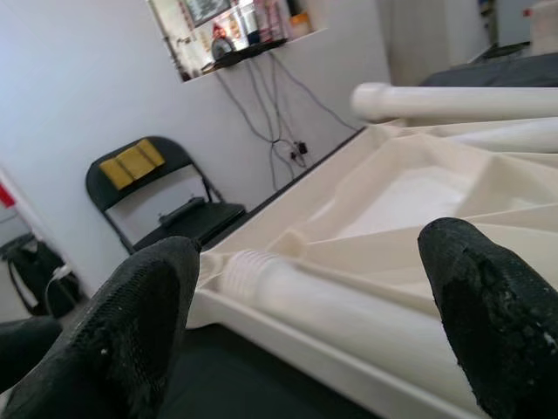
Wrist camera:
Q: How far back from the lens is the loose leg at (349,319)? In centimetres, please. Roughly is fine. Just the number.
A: 20
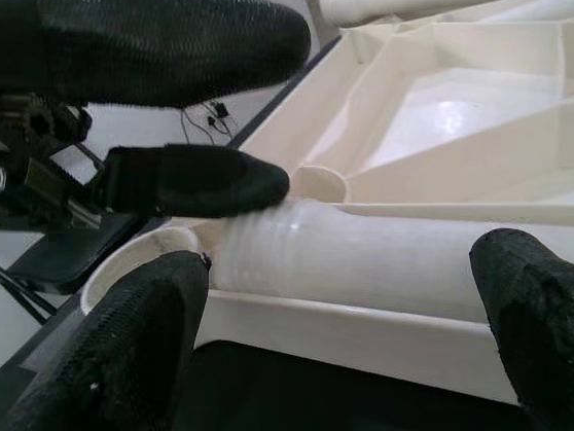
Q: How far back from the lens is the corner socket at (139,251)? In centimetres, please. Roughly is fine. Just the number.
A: 19
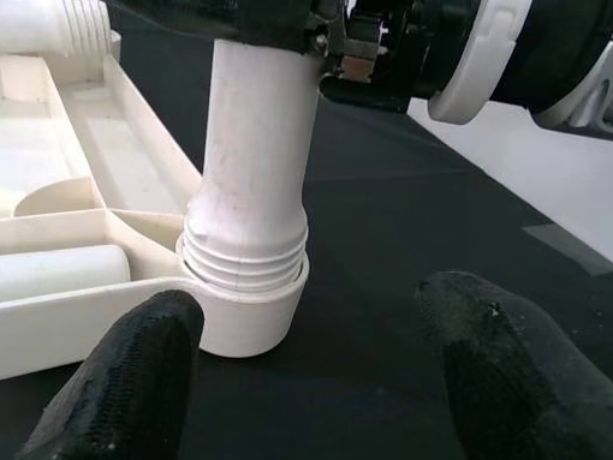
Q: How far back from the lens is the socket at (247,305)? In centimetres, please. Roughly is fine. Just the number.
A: 19
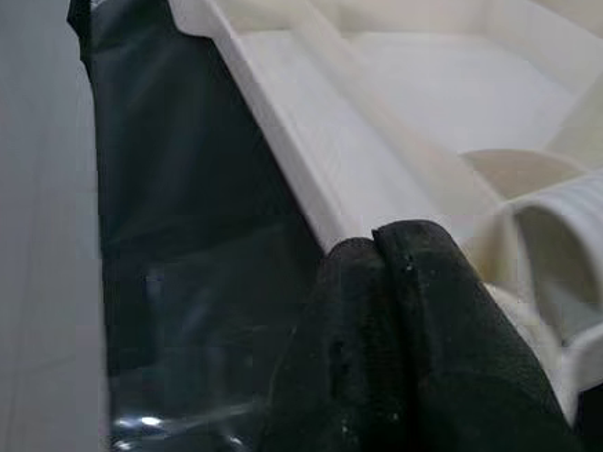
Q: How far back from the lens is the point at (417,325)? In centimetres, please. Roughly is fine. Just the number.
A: 7
